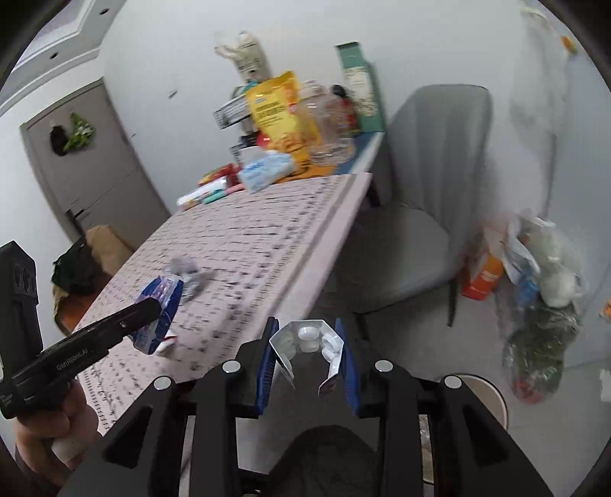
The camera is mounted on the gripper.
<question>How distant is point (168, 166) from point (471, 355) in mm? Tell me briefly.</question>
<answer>Approximately 2161 mm.</answer>
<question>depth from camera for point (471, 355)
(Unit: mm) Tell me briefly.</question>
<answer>It's about 724 mm away.</answer>
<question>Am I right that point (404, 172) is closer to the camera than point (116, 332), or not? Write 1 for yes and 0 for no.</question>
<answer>0</answer>
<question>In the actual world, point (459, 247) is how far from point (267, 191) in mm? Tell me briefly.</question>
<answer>My estimate is 519 mm.</answer>
